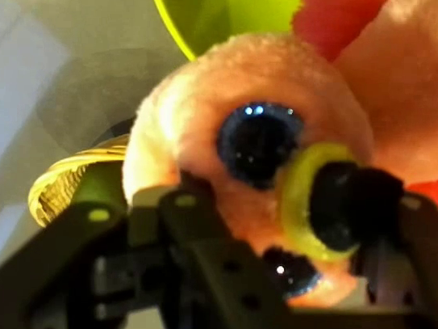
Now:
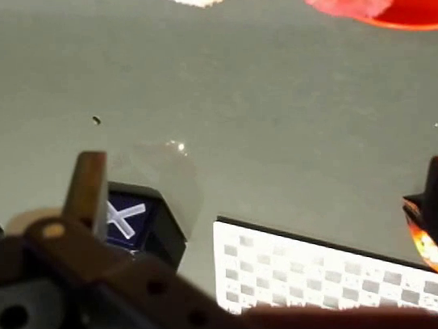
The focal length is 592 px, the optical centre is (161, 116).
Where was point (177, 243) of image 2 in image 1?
out of view
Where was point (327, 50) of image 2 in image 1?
out of view
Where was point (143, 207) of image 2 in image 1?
out of view
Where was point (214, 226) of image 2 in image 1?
out of view
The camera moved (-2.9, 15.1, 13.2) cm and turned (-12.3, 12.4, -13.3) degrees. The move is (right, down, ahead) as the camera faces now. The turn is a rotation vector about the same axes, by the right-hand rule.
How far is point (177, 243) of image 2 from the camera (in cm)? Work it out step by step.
In image 1: out of view, so can't triangulate
Depth by eye ≈ 78.2 cm
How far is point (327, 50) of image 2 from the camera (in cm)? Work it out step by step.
In image 1: out of view, so can't triangulate
Depth by eye ≈ 45.3 cm
